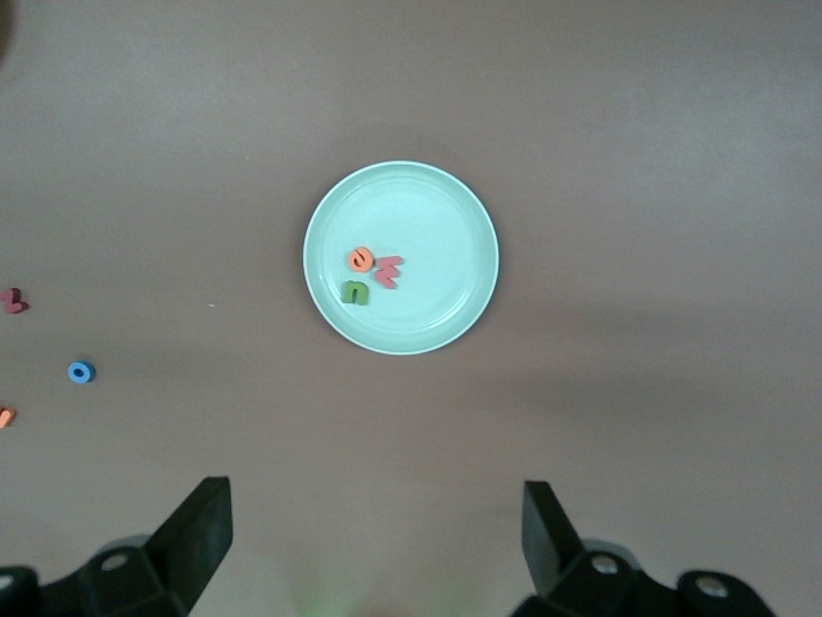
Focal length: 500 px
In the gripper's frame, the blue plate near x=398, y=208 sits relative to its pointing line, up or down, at 123 mm up.
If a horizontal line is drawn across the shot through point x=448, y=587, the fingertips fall above it.
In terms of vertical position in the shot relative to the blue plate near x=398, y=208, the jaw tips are further down.
